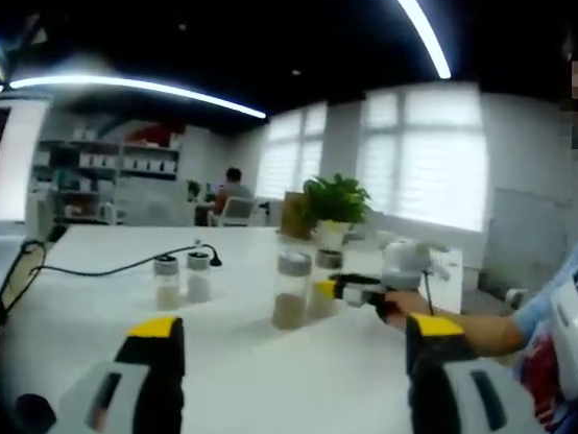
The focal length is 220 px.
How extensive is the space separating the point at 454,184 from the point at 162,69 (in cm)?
452.3

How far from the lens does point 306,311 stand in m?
0.40

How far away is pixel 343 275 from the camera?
378 millimetres

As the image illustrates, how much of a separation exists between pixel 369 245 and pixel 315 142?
8.511 ft

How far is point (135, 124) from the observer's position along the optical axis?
3.80m

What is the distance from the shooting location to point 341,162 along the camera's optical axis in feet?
9.94

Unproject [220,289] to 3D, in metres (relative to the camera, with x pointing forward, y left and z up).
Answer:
(0.446, 0.152, -0.159)

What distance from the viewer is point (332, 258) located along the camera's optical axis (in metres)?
0.38

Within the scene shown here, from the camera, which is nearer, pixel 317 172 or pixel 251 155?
pixel 317 172

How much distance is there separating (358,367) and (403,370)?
69mm

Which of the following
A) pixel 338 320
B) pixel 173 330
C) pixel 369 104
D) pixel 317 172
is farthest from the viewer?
pixel 317 172

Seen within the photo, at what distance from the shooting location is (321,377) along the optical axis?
21.9 cm

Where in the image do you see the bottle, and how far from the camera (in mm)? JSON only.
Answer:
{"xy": [292, 288], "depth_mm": 324}

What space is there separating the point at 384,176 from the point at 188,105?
178.99 inches

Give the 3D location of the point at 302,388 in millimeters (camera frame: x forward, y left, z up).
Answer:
(197, -14, -201)

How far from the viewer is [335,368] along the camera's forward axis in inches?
9.27

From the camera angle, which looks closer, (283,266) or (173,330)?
(173,330)

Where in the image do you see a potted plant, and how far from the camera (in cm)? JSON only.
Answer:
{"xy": [334, 211], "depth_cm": 105.9}

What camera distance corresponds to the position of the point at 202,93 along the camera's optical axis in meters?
3.27
